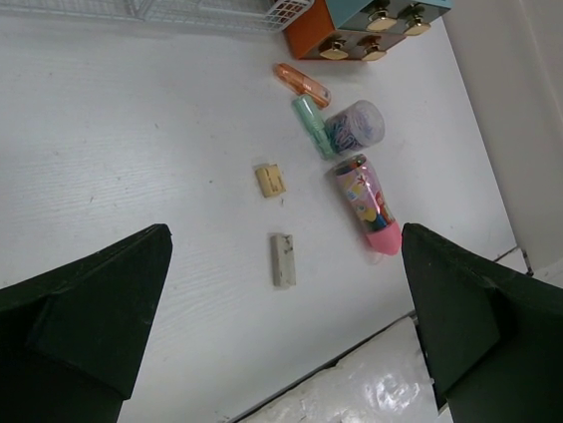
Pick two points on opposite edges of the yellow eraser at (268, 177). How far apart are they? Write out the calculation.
True span ≈ 3.3 cm
Edge pixels: (265, 166), (275, 195)
Span in the image = √((275 - 265)² + (195 - 166)²) = 31 px
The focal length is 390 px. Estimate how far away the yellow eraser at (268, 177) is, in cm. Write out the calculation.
Depth = focal length × true span / span in the image = 390 × 3.3 / 31 = 41.5 cm
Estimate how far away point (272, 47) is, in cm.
49.4
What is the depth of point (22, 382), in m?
0.071
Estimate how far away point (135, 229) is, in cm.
33.4
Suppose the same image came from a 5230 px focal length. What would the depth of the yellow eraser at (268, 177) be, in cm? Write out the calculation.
Depth = focal length × true span / span in the image = 5230 × 3.3 / 31 = 556.7 cm
